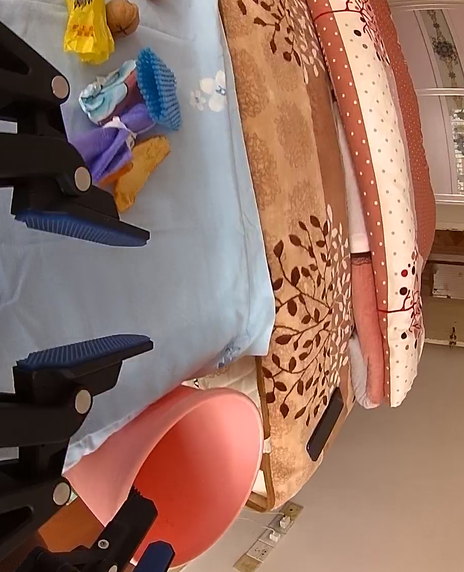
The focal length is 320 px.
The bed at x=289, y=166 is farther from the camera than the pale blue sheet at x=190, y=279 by 11.6 cm.
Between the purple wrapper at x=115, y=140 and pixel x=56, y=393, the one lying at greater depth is the purple wrapper at x=115, y=140.
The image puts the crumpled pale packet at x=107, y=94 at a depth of 18.1 cm.
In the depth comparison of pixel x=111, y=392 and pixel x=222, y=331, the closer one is pixel x=111, y=392.
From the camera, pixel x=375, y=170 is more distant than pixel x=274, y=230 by 9.2 cm.
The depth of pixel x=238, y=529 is 107.7 cm.
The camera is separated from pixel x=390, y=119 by 47.6 cm.
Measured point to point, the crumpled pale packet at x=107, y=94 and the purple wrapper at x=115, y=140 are 4.7 cm apart.
